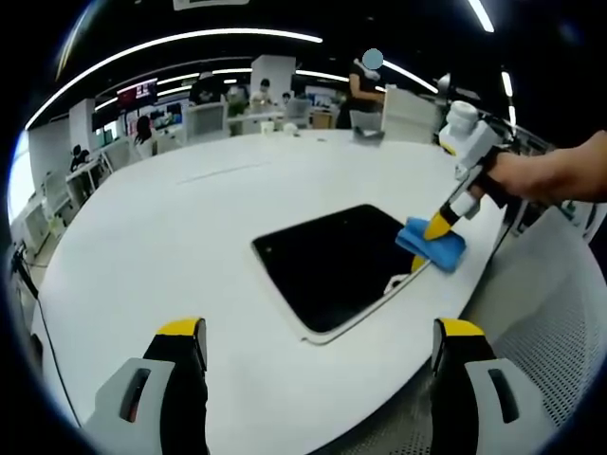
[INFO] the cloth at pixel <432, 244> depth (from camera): 25.2 cm
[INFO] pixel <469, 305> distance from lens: 18.9 cm
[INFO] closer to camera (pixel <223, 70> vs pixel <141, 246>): Pixel <141, 246>
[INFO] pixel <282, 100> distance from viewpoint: 367.2 cm
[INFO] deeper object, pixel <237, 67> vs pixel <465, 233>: Pixel <237, 67>
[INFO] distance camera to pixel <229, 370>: 13.1 cm
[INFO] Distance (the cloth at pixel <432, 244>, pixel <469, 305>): 10.6 cm
